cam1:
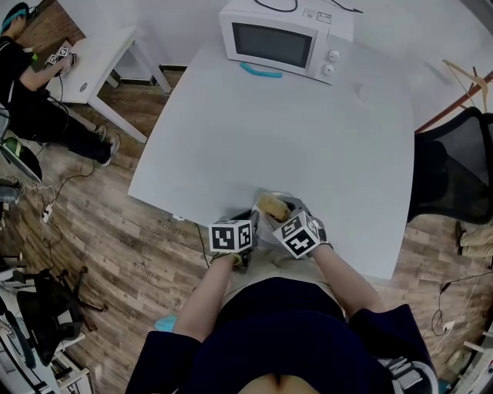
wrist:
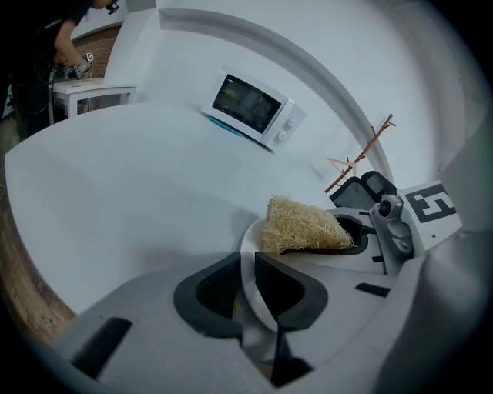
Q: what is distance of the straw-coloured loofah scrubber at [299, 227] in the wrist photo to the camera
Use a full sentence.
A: From the look of it, the straw-coloured loofah scrubber at [299, 227] in the wrist photo is 9.5 cm from the camera.
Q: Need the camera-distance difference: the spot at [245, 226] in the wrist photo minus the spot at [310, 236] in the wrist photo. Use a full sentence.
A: Relative to the camera, the spot at [245, 226] in the wrist photo is deeper than the spot at [310, 236] in the wrist photo by 5.3 cm.
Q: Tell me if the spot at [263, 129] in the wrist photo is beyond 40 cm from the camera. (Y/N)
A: Y.
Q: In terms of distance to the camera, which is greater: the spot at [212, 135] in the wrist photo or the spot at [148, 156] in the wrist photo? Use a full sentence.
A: Comparing the spot at [148, 156] in the wrist photo and the spot at [212, 135] in the wrist photo, the more distant object is the spot at [212, 135] in the wrist photo.
